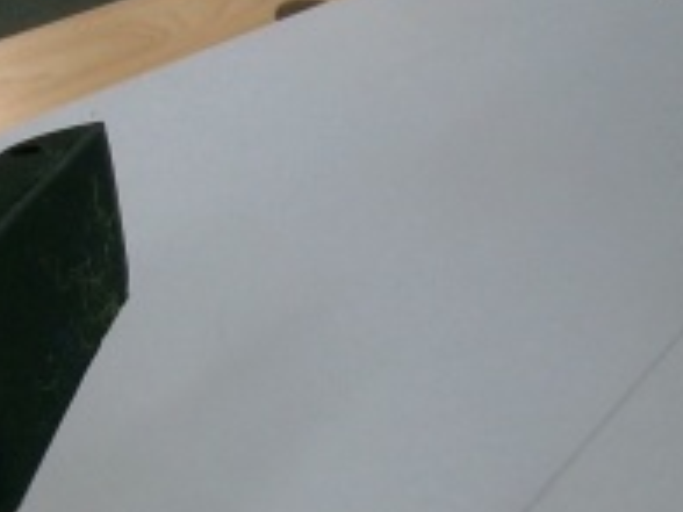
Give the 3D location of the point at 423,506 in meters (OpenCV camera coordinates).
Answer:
(0.030, 0.091, 0.277)

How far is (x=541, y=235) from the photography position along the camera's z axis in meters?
0.377

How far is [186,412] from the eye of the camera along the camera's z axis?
11.46 inches

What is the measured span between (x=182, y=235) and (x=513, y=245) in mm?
158

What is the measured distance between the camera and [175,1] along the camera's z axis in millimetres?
519

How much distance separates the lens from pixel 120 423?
28.5cm

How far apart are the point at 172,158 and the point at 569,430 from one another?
0.227m

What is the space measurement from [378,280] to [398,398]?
6.1 centimetres

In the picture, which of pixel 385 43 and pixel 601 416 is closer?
pixel 601 416

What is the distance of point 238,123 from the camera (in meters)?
0.404

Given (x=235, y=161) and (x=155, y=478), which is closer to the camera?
(x=155, y=478)

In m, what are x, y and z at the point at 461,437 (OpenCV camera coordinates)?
(0.048, 0.071, 0.298)

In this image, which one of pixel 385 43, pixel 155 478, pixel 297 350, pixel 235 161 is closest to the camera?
pixel 155 478

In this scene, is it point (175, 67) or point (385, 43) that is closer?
point (175, 67)

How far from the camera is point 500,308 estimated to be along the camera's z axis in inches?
13.46

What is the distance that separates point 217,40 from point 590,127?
24.5cm

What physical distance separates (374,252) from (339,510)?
0.124 meters

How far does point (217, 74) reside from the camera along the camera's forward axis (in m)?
0.430

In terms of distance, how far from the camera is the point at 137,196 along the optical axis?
1.183 feet

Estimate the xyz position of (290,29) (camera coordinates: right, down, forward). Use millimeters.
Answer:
(-31, -141, 469)

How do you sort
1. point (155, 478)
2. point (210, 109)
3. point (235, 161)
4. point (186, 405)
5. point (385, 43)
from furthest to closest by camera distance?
point (385, 43) > point (210, 109) > point (235, 161) > point (186, 405) > point (155, 478)

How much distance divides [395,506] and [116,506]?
0.097 metres

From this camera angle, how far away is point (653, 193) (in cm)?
40.9
